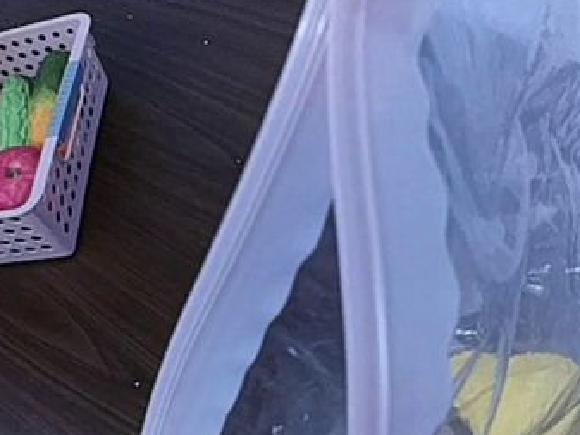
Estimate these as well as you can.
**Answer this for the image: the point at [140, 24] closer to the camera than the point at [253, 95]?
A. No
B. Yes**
A. No

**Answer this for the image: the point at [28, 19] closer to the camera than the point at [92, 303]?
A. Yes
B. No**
B. No

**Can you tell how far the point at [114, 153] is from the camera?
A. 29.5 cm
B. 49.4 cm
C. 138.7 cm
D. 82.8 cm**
B. 49.4 cm

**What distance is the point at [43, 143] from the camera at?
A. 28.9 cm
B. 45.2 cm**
B. 45.2 cm

